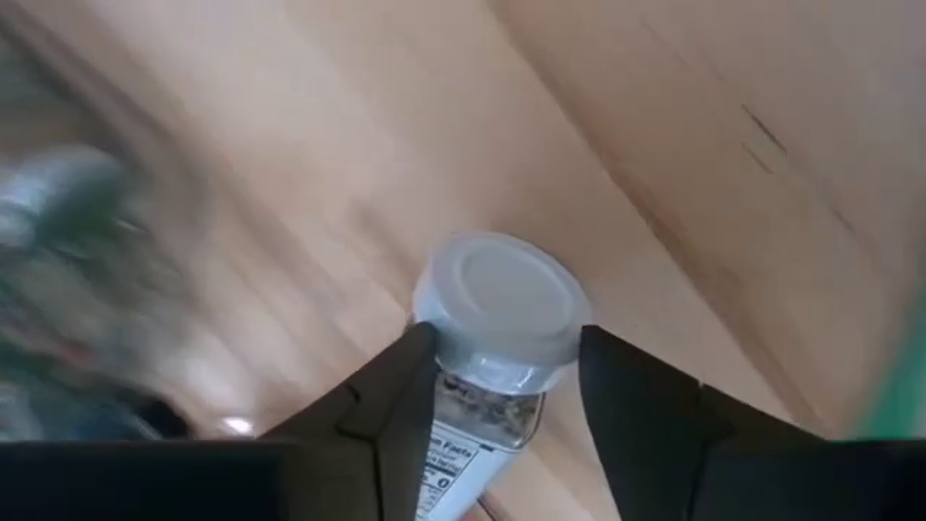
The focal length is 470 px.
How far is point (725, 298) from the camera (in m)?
0.114
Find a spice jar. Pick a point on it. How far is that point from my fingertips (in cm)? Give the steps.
Where the fingertips would meet: at (510, 346), depth ≈ 11.0 cm
Spice jar: at (502, 303), depth ≈ 11.1 cm
Forward = object depth - fingertip depth = 11.1 - 11.0 = 0.1 cm
Right of the fingertips ≈ -0.2 cm
Down from the fingertips ≈ -1.0 cm
Total distance = √(forward² + right² + down²) = √(0.1² + (-0.2)² + (-1.0)²) = 1.0 cm
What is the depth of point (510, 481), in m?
0.161
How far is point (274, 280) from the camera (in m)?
0.191
